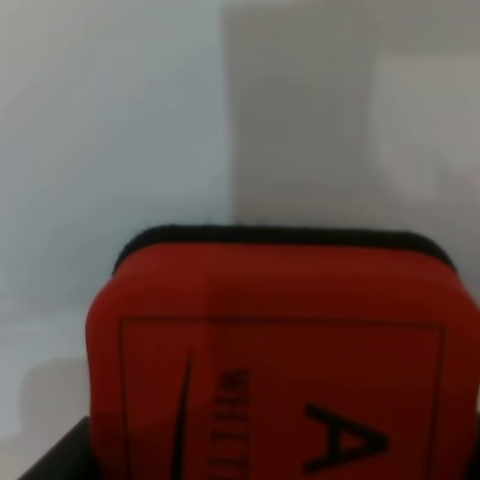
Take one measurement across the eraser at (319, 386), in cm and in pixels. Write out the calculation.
Actual size ≈ 5.3 cm
Edge pixels: (90, 386), (479, 386)
Size in the image = 479 - 90 = 389 px
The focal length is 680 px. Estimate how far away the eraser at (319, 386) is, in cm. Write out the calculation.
Distance from the camera = focal length * actual size / size in the image = 680 * 5.3 / 389 = 9.3 cm
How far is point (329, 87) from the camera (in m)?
0.096
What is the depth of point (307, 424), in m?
0.094
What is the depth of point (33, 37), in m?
0.095
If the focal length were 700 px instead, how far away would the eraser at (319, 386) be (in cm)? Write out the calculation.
Distance from the camera = focal length * actual size / size in the image = 700 * 5.3 / 389 = 9.5 cm
